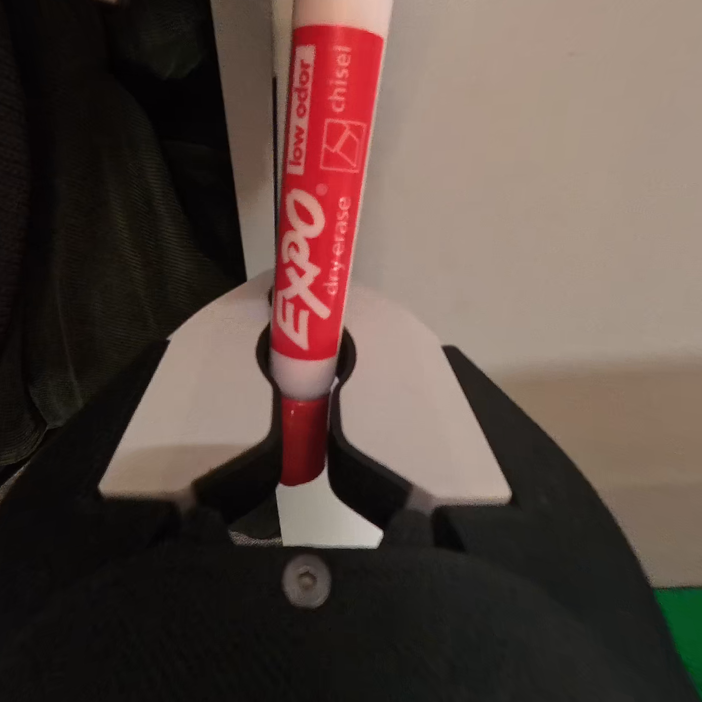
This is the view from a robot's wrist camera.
depth of point (x=249, y=140) ... 6.6 in
sensor-to-point (x=126, y=221) distance ... 8.7 in
relative depth point (x=573, y=453) wrt point (x=611, y=9) ... 3.1 in
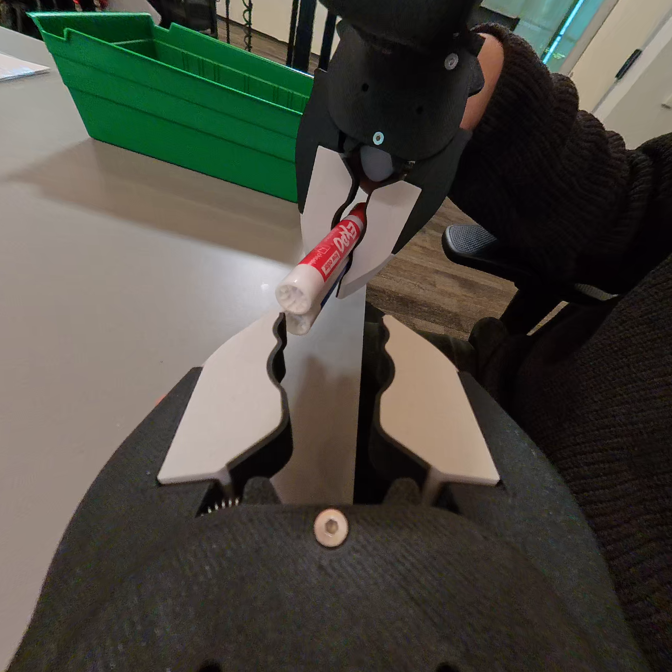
depth of point (x=392, y=662) ... 1.5 in
sensor-to-point (x=531, y=253) distance ... 11.6 in
relative depth point (x=583, y=19) wrt point (x=625, y=204) ... 113.6 in
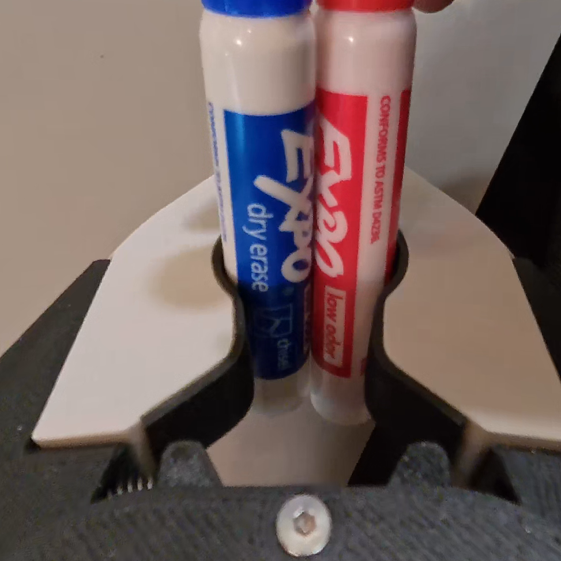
depth of point (x=168, y=98) ... 6.4 in
sensor-to-point (x=500, y=210) distance ... 7.9 in
relative depth point (x=439, y=151) wrt point (x=226, y=2) ... 3.8 in
